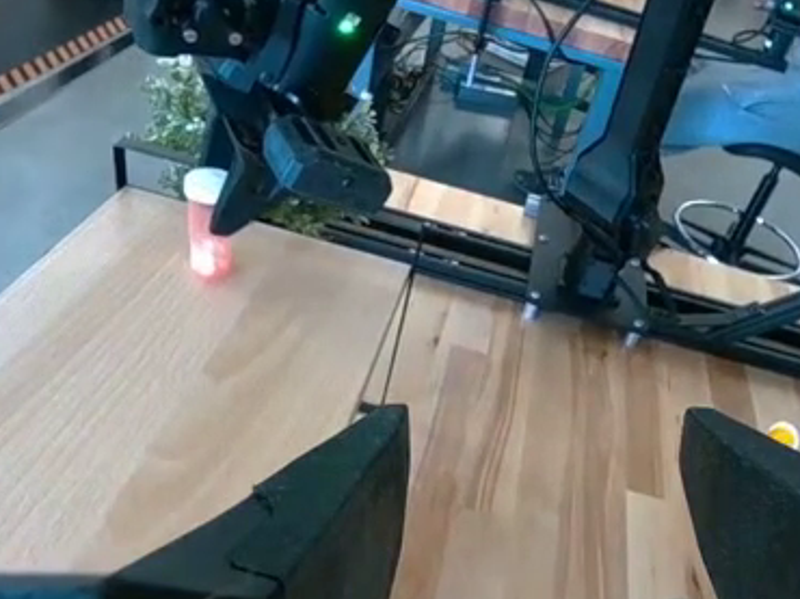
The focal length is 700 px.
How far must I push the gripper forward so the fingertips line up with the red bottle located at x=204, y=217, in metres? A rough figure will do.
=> 0.29 metres.
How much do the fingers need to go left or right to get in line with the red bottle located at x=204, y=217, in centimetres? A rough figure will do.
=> 17 centimetres left.
